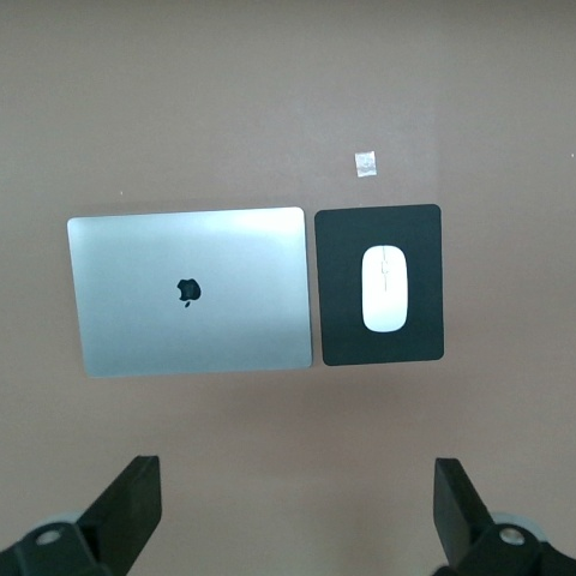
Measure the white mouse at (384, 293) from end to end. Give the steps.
Real span ~ 11.2 cm
Edges: (384, 246), (384, 331)
Span in pixels = 331 - 246 = 85 px
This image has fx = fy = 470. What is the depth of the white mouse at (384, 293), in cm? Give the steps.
Depth = focal length * real span / span in pixels = 470 * 11.2 / 85 = 61.9 cm
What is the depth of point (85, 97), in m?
0.57
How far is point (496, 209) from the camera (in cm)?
59.8
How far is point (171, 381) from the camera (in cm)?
62.7
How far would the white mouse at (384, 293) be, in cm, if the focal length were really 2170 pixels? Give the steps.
Depth = focal length * real span / span in pixels = 2170 * 11.2 / 85 = 285.9 cm
